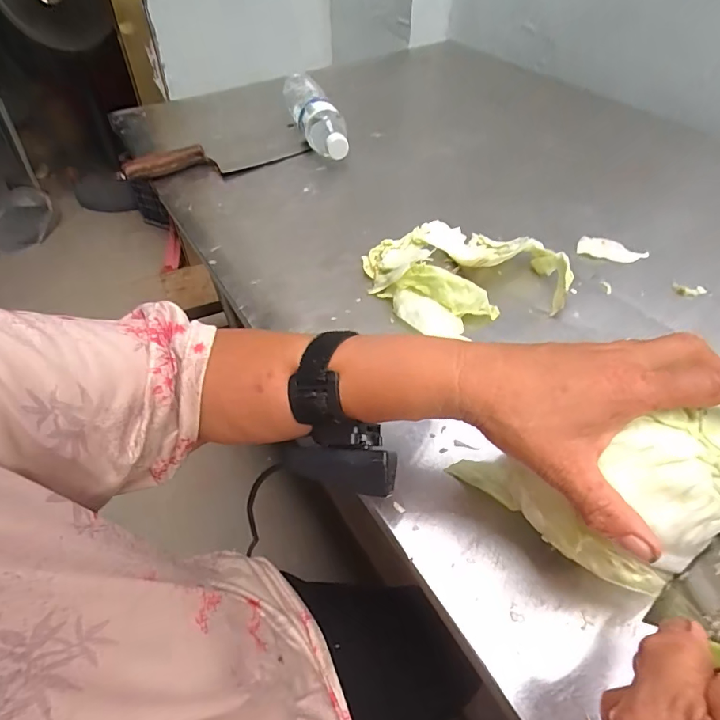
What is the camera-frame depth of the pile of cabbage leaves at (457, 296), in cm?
49.5
